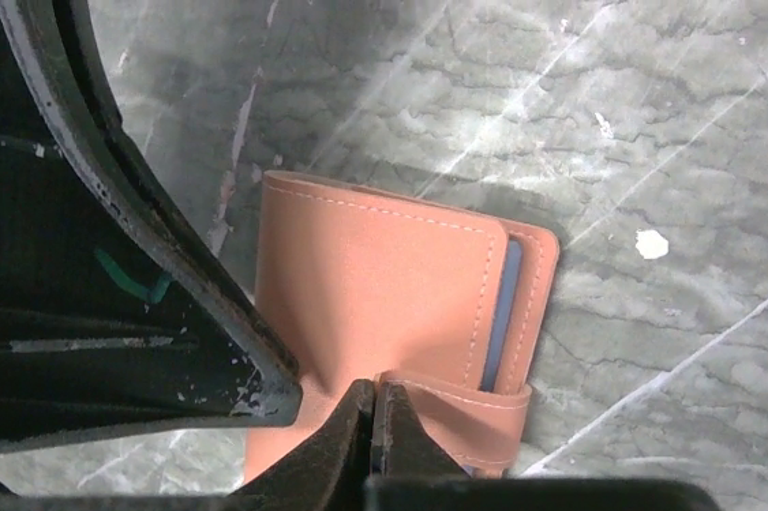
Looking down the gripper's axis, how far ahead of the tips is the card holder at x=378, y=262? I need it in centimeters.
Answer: 2.8 cm
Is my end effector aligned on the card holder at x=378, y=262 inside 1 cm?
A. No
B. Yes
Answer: A
